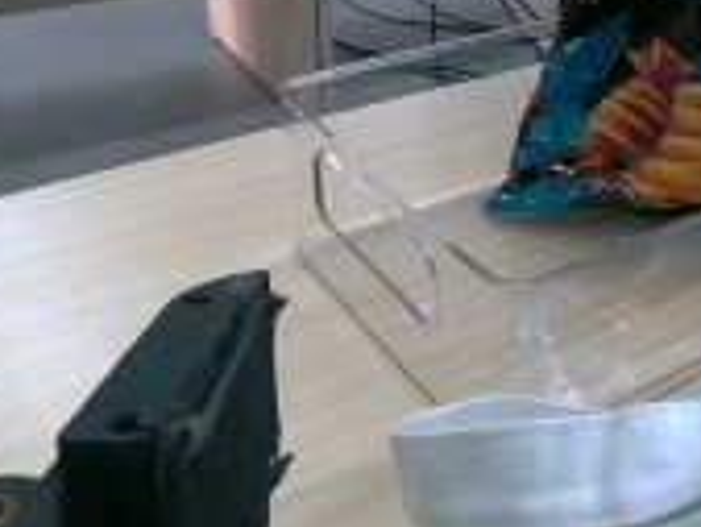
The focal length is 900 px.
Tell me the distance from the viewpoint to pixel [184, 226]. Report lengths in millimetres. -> Roughly 419mm.
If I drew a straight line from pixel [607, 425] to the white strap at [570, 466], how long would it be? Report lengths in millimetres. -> Roughly 11mm.
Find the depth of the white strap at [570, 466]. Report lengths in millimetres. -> Roughly 172mm.
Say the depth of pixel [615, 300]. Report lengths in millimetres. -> Roughly 291mm.
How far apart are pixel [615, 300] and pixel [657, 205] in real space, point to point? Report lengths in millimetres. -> Roughly 110mm.
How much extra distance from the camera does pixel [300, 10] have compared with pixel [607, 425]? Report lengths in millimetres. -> Roughly 1547mm.
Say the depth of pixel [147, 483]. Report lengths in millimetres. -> Roughly 72mm.
